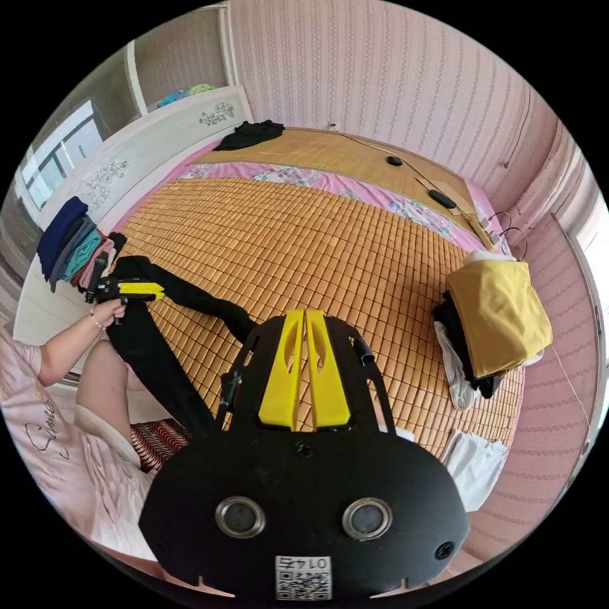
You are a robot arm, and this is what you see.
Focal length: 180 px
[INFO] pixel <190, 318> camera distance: 42 cm
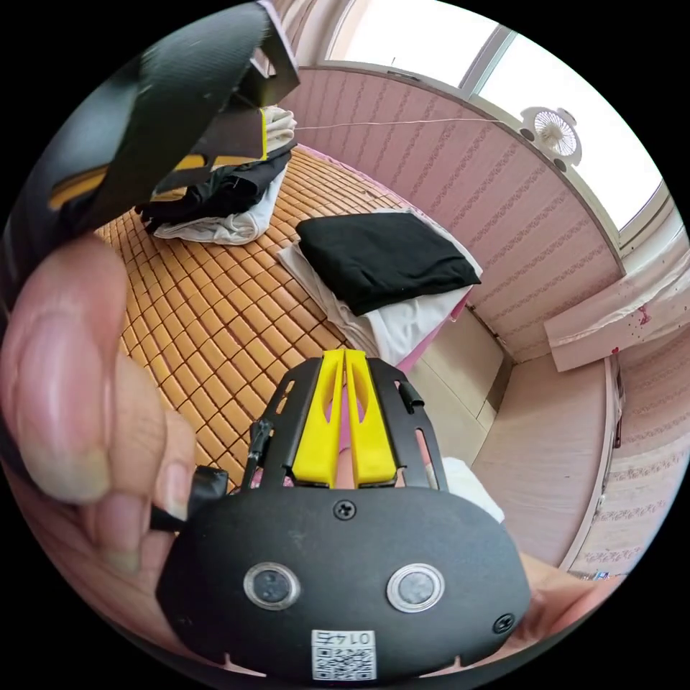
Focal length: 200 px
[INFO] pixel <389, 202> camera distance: 42 cm
